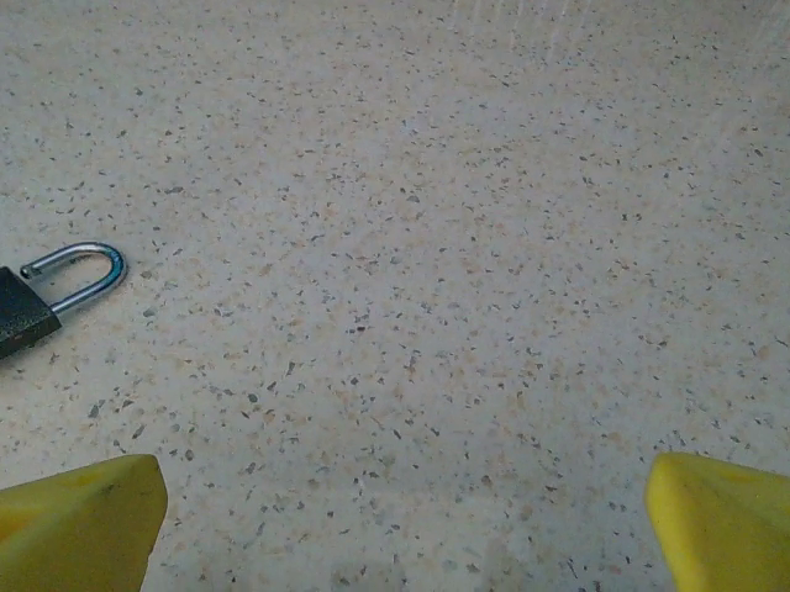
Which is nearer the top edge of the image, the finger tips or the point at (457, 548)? The finger tips are closer to the top edge than the point at (457, 548).
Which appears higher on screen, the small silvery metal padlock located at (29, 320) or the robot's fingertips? In the picture, the small silvery metal padlock located at (29, 320) appears higher than the robot's fingertips.
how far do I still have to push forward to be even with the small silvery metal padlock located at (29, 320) 7 centimeters ahead.
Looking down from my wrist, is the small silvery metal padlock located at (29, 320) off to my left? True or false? true
